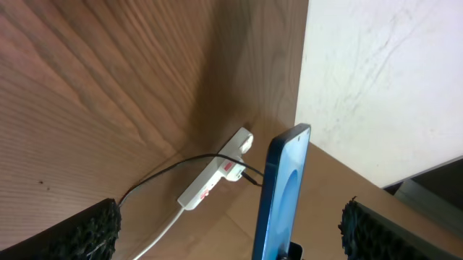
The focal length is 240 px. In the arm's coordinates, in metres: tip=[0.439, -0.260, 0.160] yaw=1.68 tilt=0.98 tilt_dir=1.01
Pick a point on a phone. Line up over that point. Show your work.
Phone: at (283, 172)
Where the gripper would land: (40, 41)
Error right in the image ≈ 0.043 m
Error up in the image ≈ -0.030 m
Image right, in the arm's axes = (cos(yaw), sin(yaw)) = (cos(1.68), sin(1.68)) = (-0.109, 0.994)
Image up, in the arm's axes = (-sin(yaw), cos(yaw)) = (-0.994, -0.109)
Move = error right × image right + error up × image up = 0.043 × (-0.109, 0.994) + (-0.030) × (-0.994, -0.109) = (0.025, 0.046) m
New position = tip + move = (0.439, -0.260) + (0.025, 0.046) = (0.464, -0.214) m
Distance to move = √(0.025² + 0.046²) = 0.052 m
Lined up to begin with (within 0.02 m)? 0.052 ≥ 0.02, so no
